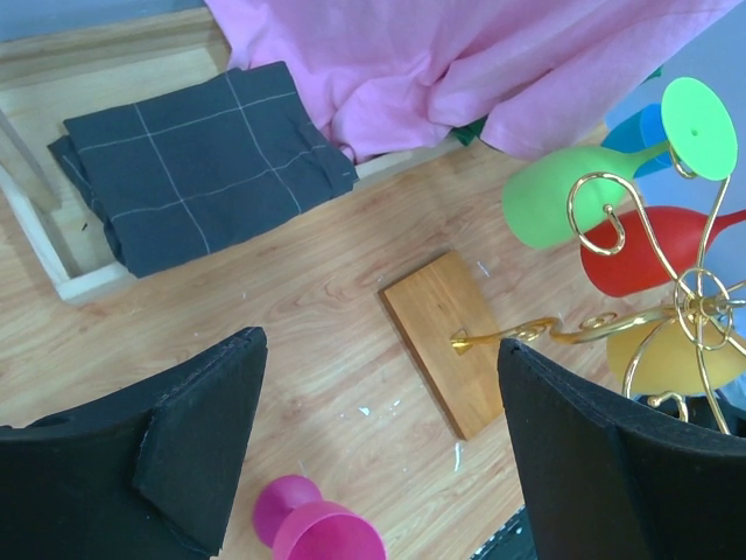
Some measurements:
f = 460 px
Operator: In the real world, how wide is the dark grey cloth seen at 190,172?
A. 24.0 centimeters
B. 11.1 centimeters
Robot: A.
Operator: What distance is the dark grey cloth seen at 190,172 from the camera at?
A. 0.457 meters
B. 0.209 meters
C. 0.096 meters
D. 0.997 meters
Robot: A.
